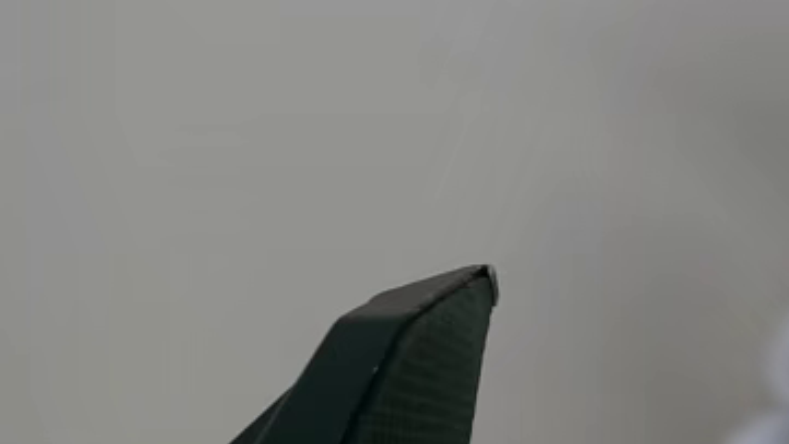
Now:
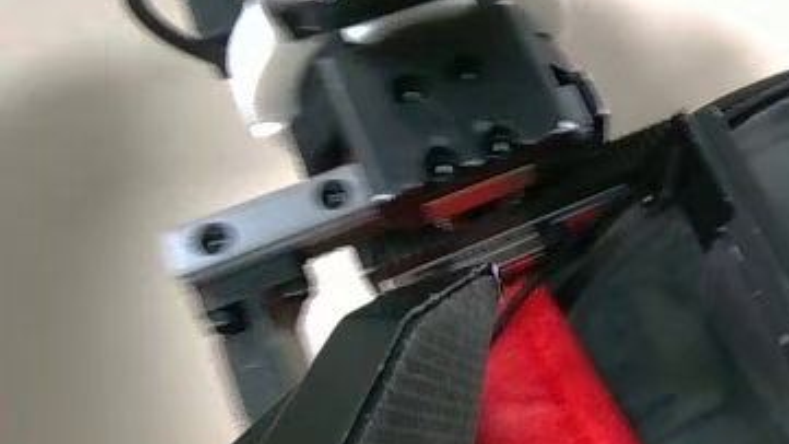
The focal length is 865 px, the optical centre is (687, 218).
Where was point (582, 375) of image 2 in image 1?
out of view
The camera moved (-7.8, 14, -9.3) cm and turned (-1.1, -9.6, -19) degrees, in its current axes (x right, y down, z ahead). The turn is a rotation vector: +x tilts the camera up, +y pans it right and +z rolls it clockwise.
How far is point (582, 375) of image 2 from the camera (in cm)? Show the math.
In image 1: out of view, so can't triangulate
Depth by eye ~ 20.0 cm
